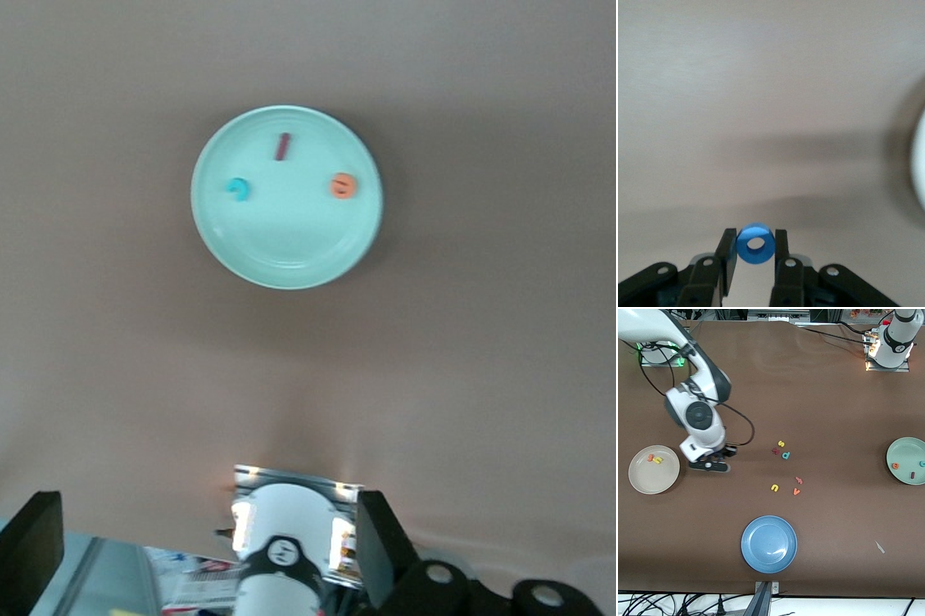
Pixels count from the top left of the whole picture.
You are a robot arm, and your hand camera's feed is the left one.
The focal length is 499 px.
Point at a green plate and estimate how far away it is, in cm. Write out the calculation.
Location: (286, 251)
Edge pixels: (190, 197), (383, 197)
Size in pixels = 383 − 190 = 193 px
Physical size ≈ 19.9 cm
Distance = focal length × physical size ÷ size in pixels = 499 × 19.9 ÷ 193 = 51.5 cm
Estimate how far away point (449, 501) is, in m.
0.730
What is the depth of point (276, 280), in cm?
56.7
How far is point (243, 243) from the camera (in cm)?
56.6
